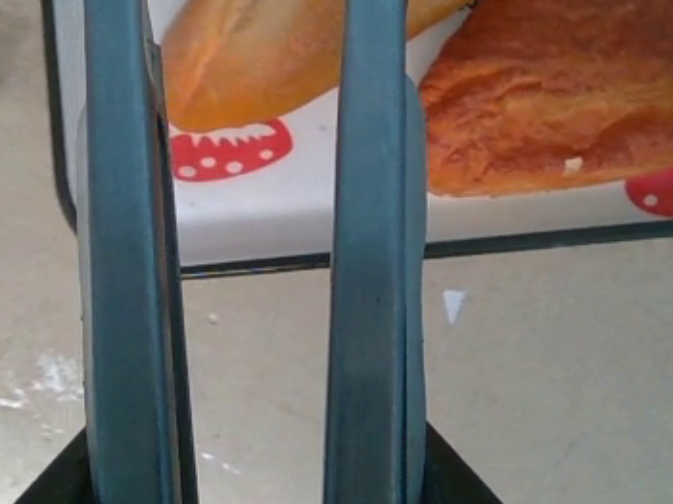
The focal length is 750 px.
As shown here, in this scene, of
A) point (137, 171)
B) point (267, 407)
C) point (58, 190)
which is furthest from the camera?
point (267, 407)

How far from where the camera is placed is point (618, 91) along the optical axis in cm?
27.2

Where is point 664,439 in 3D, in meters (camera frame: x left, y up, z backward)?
(-0.132, -0.076, -0.328)

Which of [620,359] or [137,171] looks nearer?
[137,171]

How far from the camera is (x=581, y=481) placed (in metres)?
0.324

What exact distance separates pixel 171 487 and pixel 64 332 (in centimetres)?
24.2

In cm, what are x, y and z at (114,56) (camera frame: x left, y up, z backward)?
(2.6, 2.2, -8.3)

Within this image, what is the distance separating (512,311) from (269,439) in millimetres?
112

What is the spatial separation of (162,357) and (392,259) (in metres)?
0.026

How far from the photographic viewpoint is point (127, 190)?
0.261 ft

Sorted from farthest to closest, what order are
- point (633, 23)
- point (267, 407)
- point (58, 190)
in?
point (267, 407)
point (58, 190)
point (633, 23)

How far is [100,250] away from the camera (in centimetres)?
7.9

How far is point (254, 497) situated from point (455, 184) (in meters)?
0.149

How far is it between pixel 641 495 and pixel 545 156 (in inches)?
5.79

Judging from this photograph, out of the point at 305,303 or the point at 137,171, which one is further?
the point at 305,303

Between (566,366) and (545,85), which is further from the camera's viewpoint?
(566,366)

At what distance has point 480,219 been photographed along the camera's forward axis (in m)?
0.308

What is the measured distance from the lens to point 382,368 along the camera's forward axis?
0.078 meters

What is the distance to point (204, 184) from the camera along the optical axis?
0.299m

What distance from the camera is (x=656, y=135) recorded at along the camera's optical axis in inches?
11.19

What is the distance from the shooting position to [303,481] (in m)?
0.312

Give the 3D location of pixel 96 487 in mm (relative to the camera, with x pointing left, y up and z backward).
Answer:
(24, -24, -76)

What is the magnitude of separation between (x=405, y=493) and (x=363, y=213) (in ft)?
0.094
